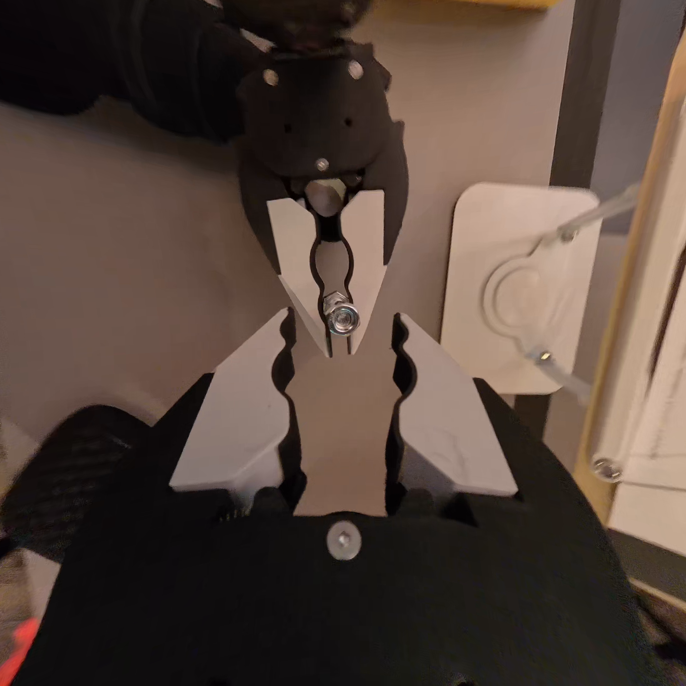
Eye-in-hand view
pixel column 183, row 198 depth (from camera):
27.8 cm
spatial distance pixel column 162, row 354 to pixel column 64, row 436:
12.2 cm
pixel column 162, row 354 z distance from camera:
30.4 cm
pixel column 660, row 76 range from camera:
29.8 cm
